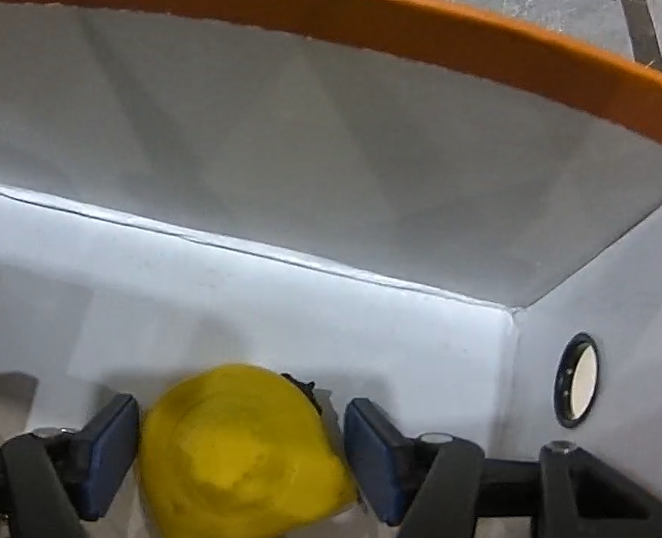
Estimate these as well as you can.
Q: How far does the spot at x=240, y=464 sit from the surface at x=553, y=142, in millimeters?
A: Approximately 94 mm.
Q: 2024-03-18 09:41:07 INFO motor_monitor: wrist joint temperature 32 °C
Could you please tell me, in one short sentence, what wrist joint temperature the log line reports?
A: The log line reports a wrist joint temperature of 32 °C.
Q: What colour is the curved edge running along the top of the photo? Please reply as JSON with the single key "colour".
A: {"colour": "orange"}
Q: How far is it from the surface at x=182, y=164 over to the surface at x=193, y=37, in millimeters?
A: Approximately 51 mm.
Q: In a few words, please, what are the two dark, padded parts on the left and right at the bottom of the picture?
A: The gripper's fingers
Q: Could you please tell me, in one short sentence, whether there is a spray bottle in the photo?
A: No, there is no spray bottle in view.
